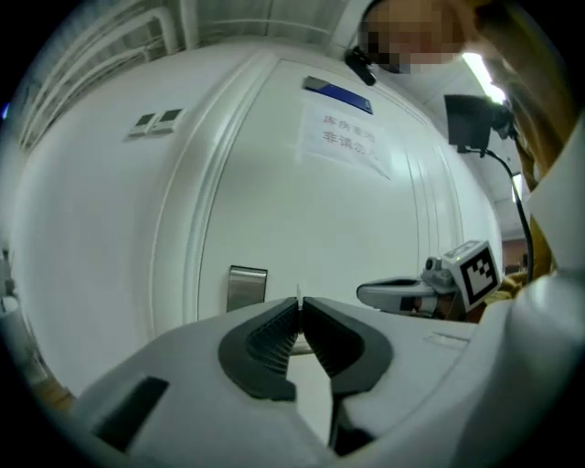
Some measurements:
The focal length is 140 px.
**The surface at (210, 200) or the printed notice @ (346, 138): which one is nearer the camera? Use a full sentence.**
Of the surface at (210, 200) and the printed notice @ (346, 138), the one in front from the camera's view is the surface at (210, 200).

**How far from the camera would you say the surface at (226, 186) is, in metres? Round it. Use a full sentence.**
Looking through the camera, the surface at (226, 186) is about 0.26m away.

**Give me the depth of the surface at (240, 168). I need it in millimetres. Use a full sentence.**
The camera sees the surface at (240, 168) at a depth of 269mm.

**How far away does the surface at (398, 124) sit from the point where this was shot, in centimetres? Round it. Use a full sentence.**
From the viewpoint of this photo, the surface at (398, 124) is 43cm away.

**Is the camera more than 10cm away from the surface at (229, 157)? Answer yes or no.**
yes

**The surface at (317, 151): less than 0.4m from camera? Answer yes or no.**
yes

